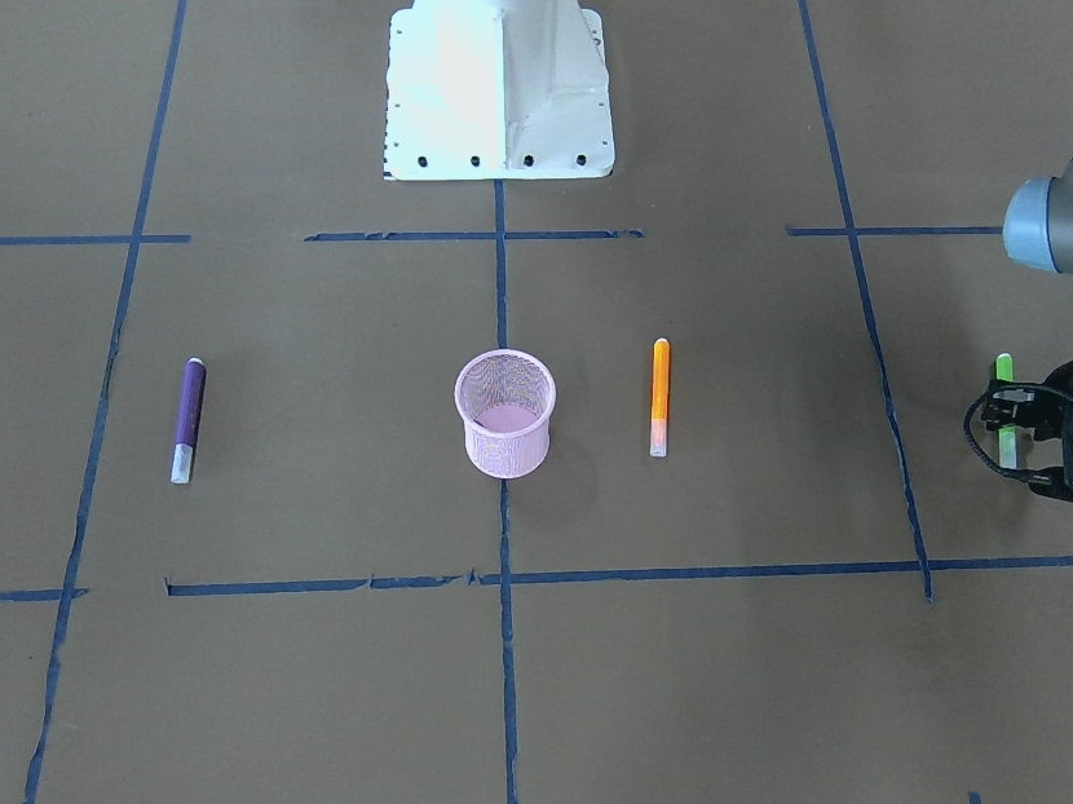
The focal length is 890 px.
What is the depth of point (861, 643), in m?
0.82
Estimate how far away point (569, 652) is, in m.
0.81
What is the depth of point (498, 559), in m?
0.84
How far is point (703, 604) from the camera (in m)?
0.84
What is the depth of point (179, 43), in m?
1.09
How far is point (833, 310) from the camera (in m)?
0.97
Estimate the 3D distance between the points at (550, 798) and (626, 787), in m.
0.07
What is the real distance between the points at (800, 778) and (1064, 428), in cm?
36.9
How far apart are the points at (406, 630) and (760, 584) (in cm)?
33.3
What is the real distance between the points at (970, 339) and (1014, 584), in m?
0.28
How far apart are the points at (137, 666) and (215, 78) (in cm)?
70.7
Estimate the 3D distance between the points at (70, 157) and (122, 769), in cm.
69.1
